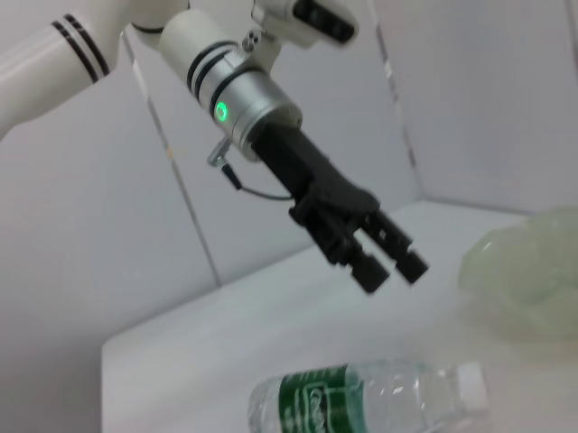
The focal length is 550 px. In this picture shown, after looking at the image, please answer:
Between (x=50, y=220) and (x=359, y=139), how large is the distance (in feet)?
1.71

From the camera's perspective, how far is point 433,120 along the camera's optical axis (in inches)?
35.11

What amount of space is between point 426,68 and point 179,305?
0.55m

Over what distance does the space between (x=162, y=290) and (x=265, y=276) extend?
0.17 metres

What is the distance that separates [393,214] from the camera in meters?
1.00

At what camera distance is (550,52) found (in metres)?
0.62

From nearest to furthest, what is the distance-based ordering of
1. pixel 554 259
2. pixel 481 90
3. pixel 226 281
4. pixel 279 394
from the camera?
pixel 279 394, pixel 554 259, pixel 481 90, pixel 226 281

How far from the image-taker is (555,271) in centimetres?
55.7

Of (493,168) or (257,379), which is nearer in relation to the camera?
(257,379)

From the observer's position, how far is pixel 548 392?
16.21 inches

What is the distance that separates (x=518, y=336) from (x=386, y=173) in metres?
0.54

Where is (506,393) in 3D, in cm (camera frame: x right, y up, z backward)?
(16.3, -13.6, -42.7)

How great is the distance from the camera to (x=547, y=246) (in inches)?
22.49

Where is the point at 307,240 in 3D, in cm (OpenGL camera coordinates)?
(2.2, -4.0, -97.0)

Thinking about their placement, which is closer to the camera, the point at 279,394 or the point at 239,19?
the point at 279,394

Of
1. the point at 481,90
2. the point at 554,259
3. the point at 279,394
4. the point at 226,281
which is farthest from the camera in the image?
the point at 226,281

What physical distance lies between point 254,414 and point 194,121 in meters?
0.56

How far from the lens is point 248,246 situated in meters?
0.94

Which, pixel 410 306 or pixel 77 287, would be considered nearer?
pixel 410 306

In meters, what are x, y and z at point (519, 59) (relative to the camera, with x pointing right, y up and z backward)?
(0.271, 0.192, -0.666)

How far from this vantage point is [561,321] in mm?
449

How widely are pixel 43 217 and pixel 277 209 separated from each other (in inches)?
14.34

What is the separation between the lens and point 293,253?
0.97 m
